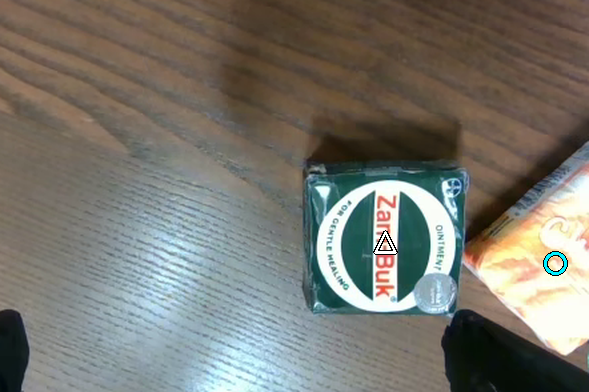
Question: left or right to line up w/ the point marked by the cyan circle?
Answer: right

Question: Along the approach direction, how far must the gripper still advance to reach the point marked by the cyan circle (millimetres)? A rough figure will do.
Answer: 66 millimeters

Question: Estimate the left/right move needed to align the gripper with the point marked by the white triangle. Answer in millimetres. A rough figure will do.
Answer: right 63 millimeters

